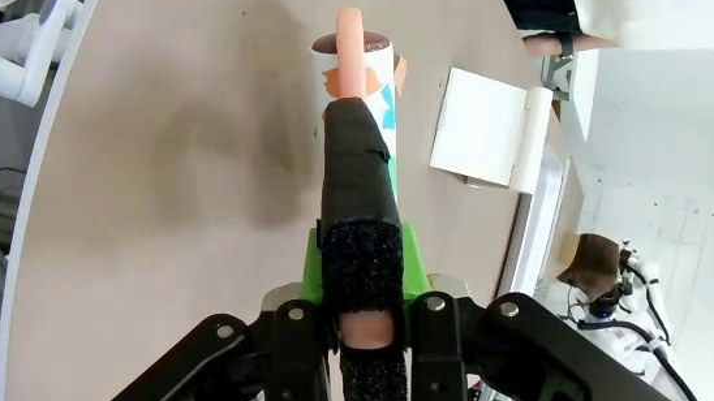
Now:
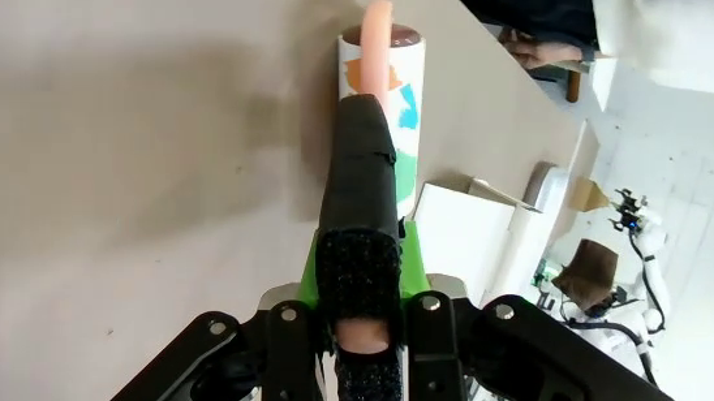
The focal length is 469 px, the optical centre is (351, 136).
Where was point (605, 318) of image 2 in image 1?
[613, 317]
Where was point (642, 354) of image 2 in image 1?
[656, 350]
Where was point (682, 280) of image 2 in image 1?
[679, 319]
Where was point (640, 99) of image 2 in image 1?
[620, 150]
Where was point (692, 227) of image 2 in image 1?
[683, 266]
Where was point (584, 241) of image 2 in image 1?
[584, 233]
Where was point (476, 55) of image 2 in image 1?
out of view
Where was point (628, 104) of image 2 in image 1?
[609, 156]
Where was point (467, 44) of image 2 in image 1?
out of view
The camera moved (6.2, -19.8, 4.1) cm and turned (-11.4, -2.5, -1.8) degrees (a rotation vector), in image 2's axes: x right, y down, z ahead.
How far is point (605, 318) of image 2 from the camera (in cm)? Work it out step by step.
In image 1: (613, 317)
Lens distortion: too large to triangulate
Depth by eye ≈ 105.6 cm
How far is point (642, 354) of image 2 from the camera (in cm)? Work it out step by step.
In image 1: (656, 350)
Lens distortion: too large to triangulate
Depth by eye ≈ 99.4 cm
